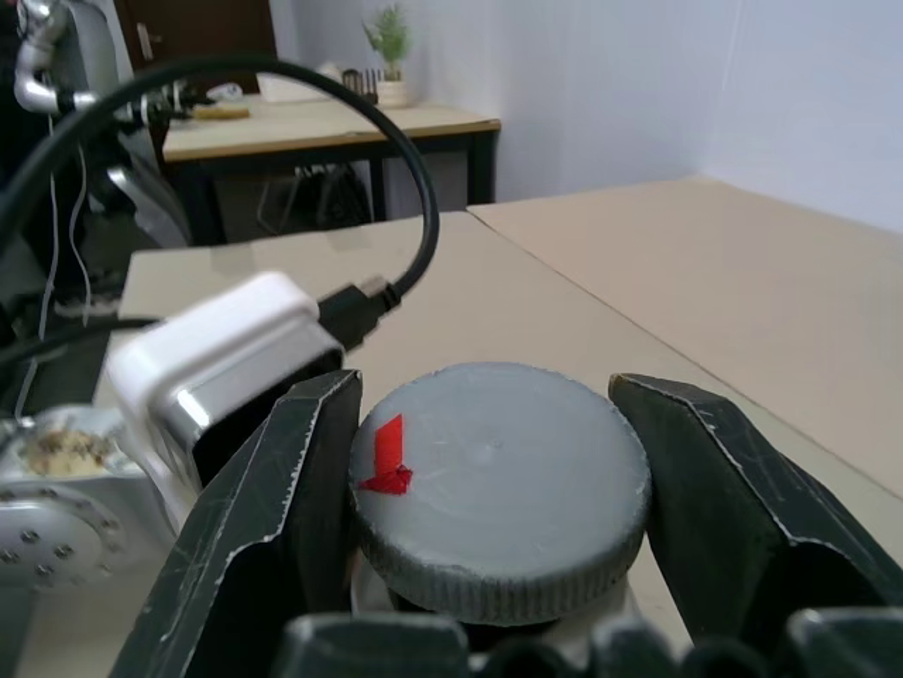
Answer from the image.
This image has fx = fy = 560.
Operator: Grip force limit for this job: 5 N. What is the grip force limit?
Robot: The grip force limit is 5 N.
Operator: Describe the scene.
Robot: A dark gripper with two scuffed jaws holds a round grey cap with a red mark on it, above a pale table. A white and silver device with a black cable is at the left. In the background, another table holds a potted plant and other items, near a robot arm and a brown door.
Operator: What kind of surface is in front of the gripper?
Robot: A pale beige tabletop.
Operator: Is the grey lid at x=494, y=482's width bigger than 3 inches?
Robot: No.
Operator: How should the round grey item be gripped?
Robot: By its ridged sides, evenly and firmly.
